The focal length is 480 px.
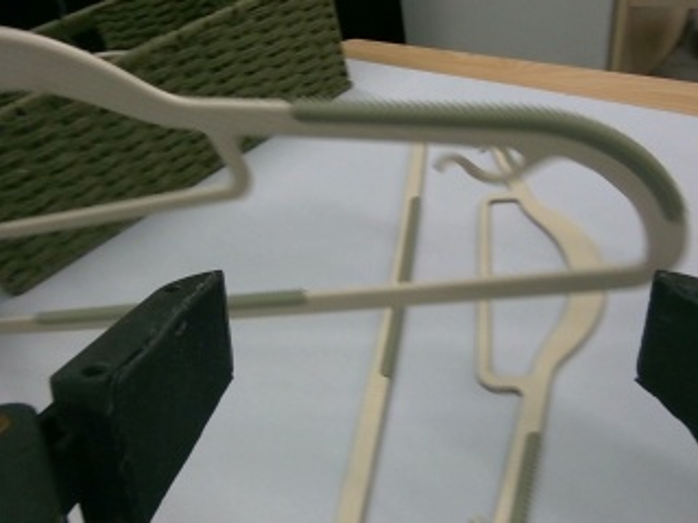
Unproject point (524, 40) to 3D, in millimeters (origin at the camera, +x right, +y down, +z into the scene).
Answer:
(565, -712, 1470)

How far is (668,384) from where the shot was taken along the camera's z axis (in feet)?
0.267

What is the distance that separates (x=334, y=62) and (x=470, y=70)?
15.8cm

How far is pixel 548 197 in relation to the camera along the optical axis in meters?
0.316

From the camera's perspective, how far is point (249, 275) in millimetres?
337

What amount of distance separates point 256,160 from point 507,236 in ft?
0.842

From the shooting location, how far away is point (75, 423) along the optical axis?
64mm

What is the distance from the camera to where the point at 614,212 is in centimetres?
29.0

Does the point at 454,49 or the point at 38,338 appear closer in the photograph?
the point at 38,338

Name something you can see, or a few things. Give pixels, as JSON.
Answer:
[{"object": "cream hangers", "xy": [585, 314]}]

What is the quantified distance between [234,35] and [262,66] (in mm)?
37

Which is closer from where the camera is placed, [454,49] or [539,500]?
[539,500]

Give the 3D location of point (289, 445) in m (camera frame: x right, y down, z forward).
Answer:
(-0.029, 0.090, 0.235)

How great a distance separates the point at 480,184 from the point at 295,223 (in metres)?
0.143

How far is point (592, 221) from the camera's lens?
290mm

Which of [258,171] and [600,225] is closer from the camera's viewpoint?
[600,225]

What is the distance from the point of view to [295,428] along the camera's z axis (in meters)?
0.241

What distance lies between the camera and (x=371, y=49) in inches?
24.81
